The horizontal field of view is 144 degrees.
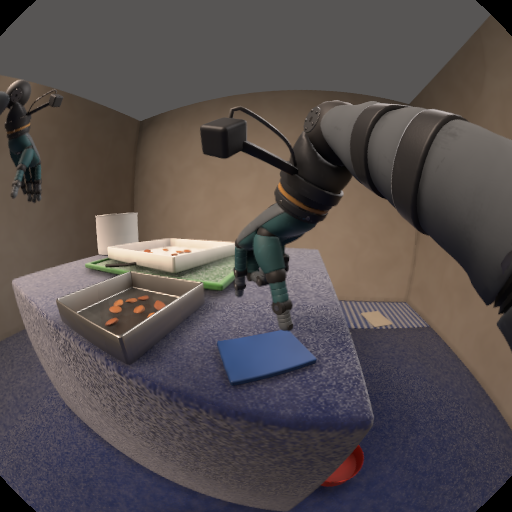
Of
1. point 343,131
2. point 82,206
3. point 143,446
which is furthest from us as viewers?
point 82,206

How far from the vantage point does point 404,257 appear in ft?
6.300

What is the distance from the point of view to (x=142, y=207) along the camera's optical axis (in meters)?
2.572

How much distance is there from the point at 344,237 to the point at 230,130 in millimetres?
2184

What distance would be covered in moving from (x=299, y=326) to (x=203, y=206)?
2251mm

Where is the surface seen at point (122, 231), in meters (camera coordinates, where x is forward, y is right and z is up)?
(0.911, -0.707, 0.130)

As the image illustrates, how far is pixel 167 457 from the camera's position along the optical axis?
0.265 m

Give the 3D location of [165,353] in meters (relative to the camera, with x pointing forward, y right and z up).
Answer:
(0.254, -0.133, -0.143)

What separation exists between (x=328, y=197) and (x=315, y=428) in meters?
0.227

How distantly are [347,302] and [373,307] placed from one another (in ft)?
1.018

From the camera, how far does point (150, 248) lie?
930mm

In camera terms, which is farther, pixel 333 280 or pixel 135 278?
pixel 333 280

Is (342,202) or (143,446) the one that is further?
(342,202)

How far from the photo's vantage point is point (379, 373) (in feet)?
3.252

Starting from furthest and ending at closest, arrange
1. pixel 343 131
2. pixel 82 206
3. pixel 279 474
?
pixel 82 206
pixel 279 474
pixel 343 131

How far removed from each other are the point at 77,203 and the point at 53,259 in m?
0.696

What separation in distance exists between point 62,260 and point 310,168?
2.559m

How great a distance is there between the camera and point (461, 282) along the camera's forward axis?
103.1cm

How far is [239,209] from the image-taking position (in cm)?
226.2

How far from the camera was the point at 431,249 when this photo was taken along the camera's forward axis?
153.1 cm

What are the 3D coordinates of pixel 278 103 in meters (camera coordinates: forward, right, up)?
(1.901, 0.263, 1.782)

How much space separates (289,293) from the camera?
0.503 metres
